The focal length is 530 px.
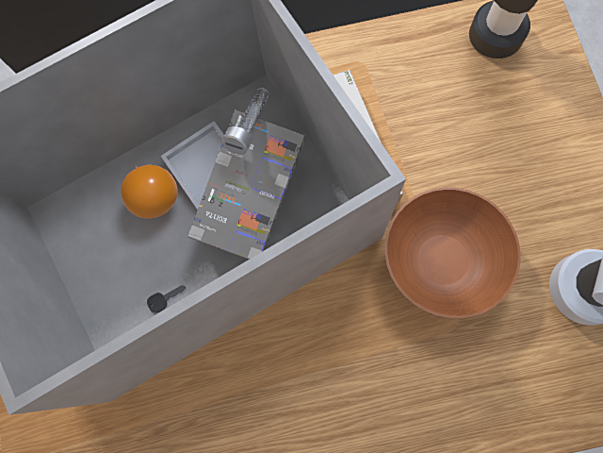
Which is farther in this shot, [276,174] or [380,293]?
[380,293]

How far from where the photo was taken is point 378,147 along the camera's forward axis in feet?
1.63

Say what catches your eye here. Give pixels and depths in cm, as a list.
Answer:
- box [247,190]: 63.3 cm
- bowl [452,252]: 68.7 cm
- key [162,299]: 68.6 cm
- bolt [239,134]: 59.0 cm

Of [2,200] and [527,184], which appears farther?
[527,184]

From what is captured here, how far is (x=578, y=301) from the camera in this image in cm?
63.3

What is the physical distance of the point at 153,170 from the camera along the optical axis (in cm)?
67.0

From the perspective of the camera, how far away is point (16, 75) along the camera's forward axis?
537 mm

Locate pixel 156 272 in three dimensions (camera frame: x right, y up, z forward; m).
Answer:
(-0.190, -0.060, 0.699)

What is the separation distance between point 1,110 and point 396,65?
0.51 m

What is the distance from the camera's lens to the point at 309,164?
2.393ft

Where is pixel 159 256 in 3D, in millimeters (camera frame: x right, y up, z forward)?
(-188, -39, 705)

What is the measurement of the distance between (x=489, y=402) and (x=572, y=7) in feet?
5.48

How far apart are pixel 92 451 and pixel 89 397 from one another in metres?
0.12

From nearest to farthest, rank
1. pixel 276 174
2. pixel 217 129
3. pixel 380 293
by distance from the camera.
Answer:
pixel 276 174 → pixel 380 293 → pixel 217 129

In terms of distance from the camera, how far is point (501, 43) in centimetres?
73.0

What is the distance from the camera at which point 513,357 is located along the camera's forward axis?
653 millimetres

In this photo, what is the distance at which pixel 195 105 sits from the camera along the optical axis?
2.425 feet

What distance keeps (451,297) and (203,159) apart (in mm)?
377
